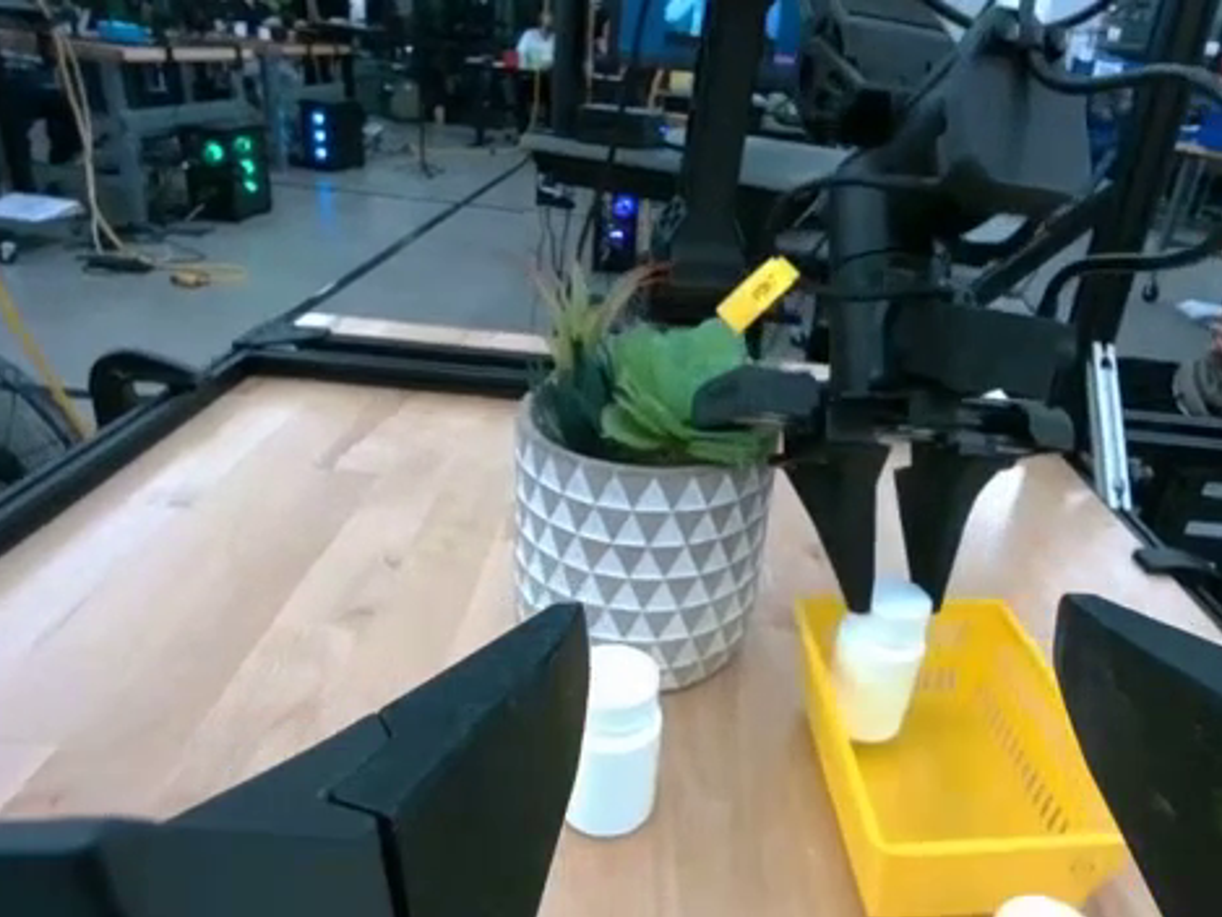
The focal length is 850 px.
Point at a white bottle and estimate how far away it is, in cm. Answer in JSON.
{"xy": [613, 795], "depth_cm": 33.7}
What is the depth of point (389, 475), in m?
0.598
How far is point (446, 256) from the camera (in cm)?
383.7
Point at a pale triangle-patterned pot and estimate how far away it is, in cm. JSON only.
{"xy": [642, 537], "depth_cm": 38.2}
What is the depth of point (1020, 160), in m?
0.308
